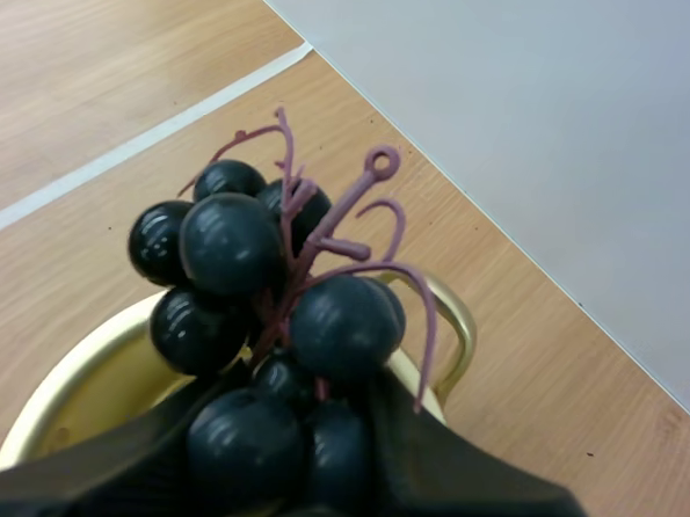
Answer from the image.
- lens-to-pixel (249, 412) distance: 0.080 m
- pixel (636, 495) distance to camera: 0.227 m
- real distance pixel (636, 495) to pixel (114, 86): 0.405 m
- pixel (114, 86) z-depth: 0.315 m
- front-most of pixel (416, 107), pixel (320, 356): pixel (320, 356)
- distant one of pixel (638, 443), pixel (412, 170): pixel (412, 170)
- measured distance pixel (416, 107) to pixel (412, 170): 0.041 m
